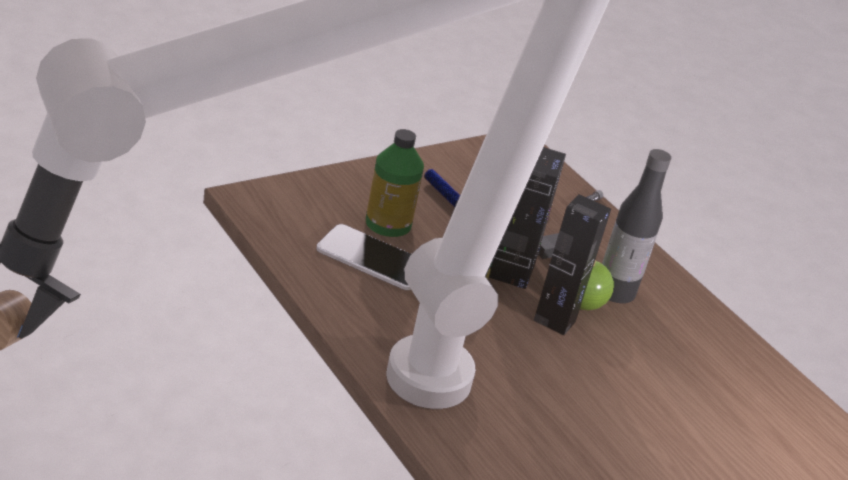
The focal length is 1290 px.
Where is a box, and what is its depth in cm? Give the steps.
Pixel: (571, 264)
Edges: (551, 258), (591, 271)
Size in the image = √((591 − 551)² + (271 − 258)²) = 42 px
Actual size ≈ 5.5 cm
Distance = focal length × actual size ÷ size in the image = 1290 × 5.5 ÷ 42 = 168.9 cm
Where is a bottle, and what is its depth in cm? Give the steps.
Pixel: (636, 229)
Edges: (616, 218), (657, 232)
Size in the image = √((657 − 616)² + (232 − 218)²) = 43 px
Actual size ≈ 5.8 cm
Distance = focal length × actual size ÷ size in the image = 1290 × 5.8 ÷ 43 = 174.0 cm
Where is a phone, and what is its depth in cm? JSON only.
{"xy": [366, 254], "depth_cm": 180.0}
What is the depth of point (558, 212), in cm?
198.6
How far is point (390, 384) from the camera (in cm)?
159.6
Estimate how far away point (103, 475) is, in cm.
255.8
